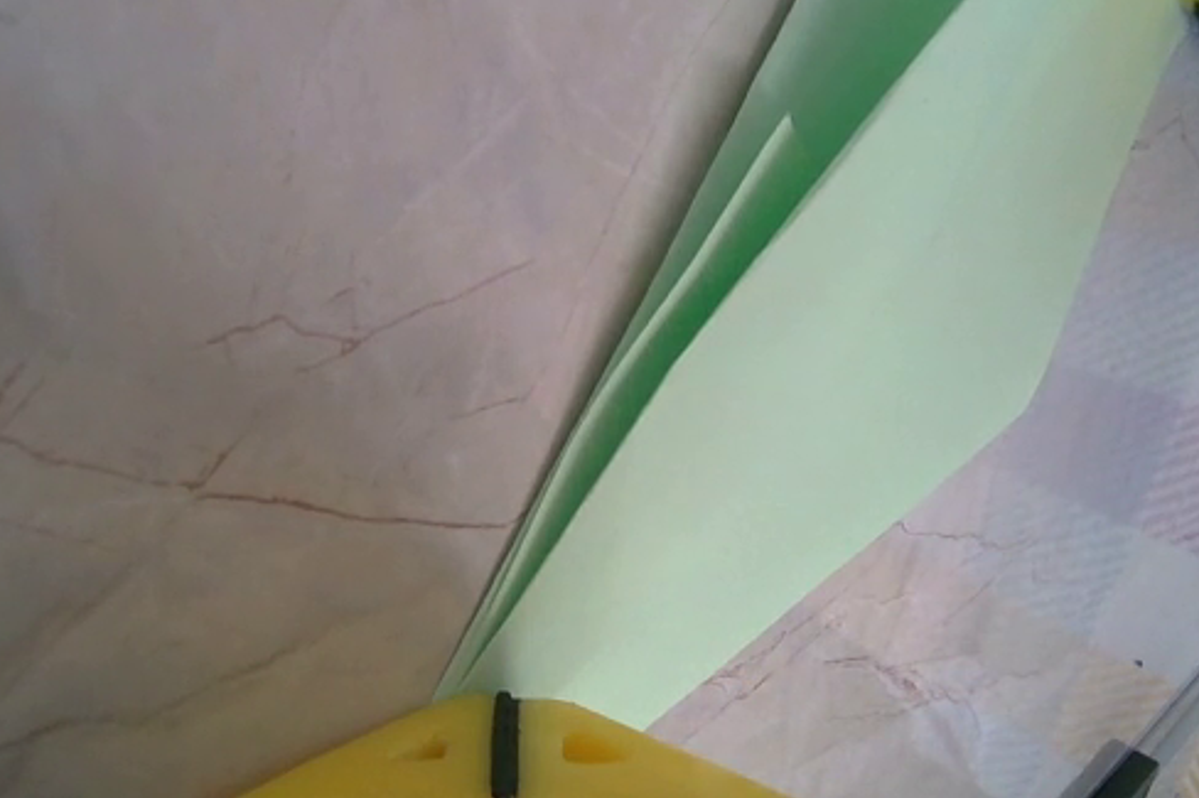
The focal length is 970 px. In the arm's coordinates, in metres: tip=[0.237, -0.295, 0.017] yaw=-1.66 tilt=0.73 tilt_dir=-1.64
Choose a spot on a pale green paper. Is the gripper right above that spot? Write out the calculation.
Pale green paper: pixel (880, 342)
Spot straight below the gripper: (484, 735)
Gap right in the image ≈ 0.065 m
Gap up in the image ≈ 0.025 m
Image right, in the arm's axes = (cos(yaw), sin(yaw)) = (cos(-1.66), sin(-1.66)) = (-0.089, -0.996)
Image up, in the arm's axes = (-sin(yaw), cos(yaw)) = (0.996, -0.089)
Move = gap right × image right + gap up × image up = 0.065 × (-0.089, -0.996) + 0.025 × (0.996, -0.089) = (0.019, -0.067) m
New position = tip + move = (0.237, -0.295) + (0.019, -0.067) = (0.256, -0.362) m
Distance to move = √(0.019² + (-0.067)²) = 0.070 m
Lined up (within 0.02 m)? 0.070 ≥ 0.02, so no
